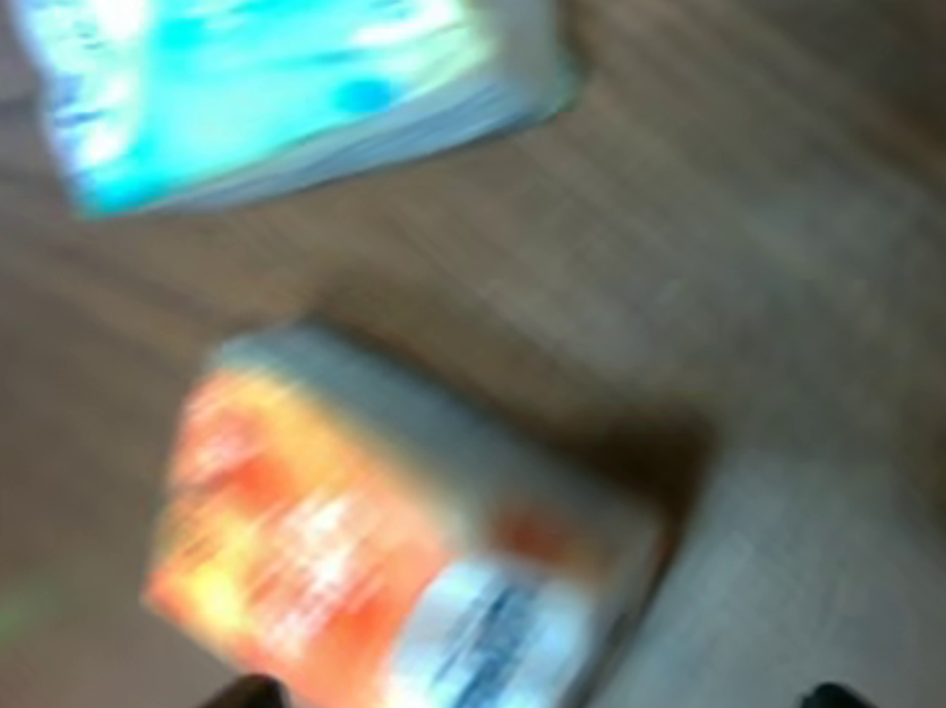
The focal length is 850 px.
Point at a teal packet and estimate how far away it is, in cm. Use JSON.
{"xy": [262, 71], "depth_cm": 10.5}
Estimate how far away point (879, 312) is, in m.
0.109
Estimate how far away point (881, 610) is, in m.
0.120
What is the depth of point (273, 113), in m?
0.108
